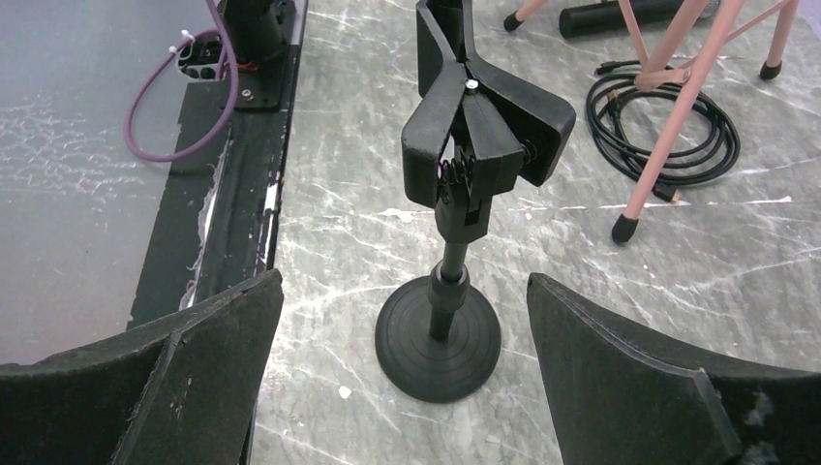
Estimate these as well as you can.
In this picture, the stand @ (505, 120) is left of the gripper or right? right
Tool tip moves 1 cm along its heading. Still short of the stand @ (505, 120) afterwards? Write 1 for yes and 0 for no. 1
